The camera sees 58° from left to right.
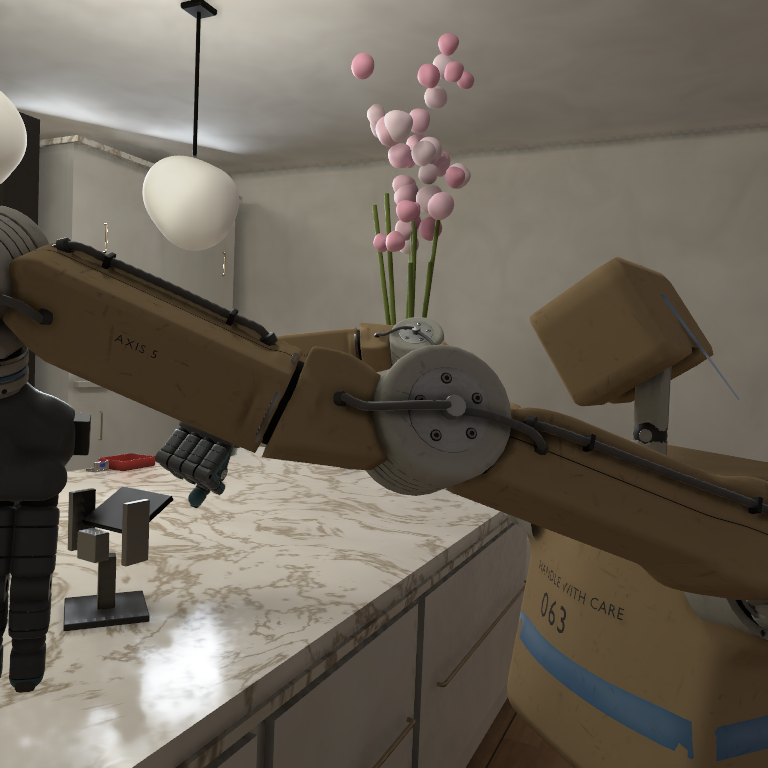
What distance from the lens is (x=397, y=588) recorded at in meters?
1.504

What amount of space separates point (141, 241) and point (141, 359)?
3900 mm

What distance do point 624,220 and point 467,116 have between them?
1.065m

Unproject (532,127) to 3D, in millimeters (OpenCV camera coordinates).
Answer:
(805, -1391, 3750)

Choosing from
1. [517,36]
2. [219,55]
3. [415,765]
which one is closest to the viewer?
[415,765]

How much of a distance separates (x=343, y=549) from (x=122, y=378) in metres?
1.353

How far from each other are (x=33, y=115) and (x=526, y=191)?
2.849 metres

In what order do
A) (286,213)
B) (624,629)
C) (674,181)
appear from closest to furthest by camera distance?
(624,629) → (674,181) → (286,213)

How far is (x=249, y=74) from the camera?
318.8 centimetres

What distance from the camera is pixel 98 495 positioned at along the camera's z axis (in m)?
2.258

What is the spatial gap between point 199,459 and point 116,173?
317.1cm

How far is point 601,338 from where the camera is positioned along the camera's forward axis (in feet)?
2.457

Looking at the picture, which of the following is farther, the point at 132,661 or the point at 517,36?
the point at 517,36

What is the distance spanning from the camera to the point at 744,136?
362.5 cm

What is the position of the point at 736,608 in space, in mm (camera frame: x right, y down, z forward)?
(314, 200, 616)

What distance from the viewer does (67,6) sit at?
8.583 ft

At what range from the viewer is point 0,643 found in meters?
0.498

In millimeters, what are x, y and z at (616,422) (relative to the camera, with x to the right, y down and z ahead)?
(1318, 218, 3920)

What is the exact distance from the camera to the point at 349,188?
4.605m

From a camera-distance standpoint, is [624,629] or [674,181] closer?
[624,629]

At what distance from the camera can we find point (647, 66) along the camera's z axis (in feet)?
9.623

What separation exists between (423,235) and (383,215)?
2.201 metres
